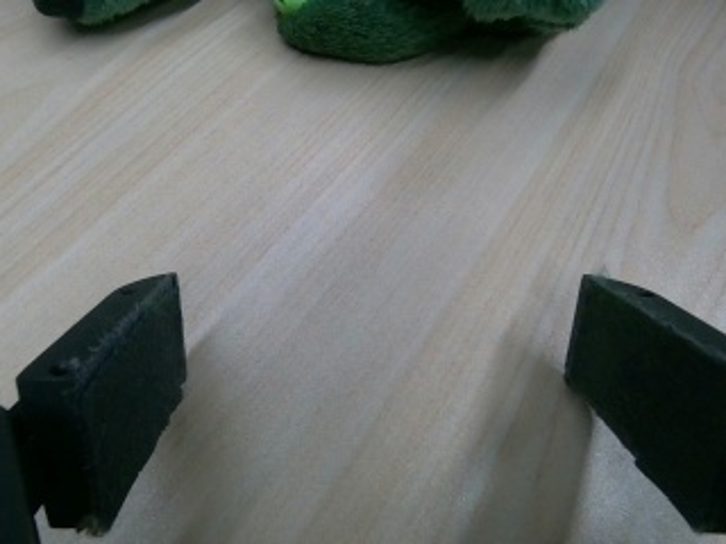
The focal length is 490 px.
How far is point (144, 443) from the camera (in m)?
0.075
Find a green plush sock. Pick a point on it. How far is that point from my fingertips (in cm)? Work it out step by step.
Where the fingertips would meet: pixel (375, 304), depth ≈ 11.4 cm
Green plush sock: pixel (361, 30), depth ≈ 14.1 cm
Ahead = object depth - fingertip depth = 14.1 - 11.4 = 2.7 cm
Right of the fingertips ≈ -0.2 cm
Down from the fingertips ≈ -7.7 cm
Total distance = sqrt(ahead^2 + right^2 + down^2) = sqrt(2.7^2 + (-0.2)^2 + (-7.7)^2) = 8.2 cm
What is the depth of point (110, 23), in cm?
15.7
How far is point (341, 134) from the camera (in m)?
0.135
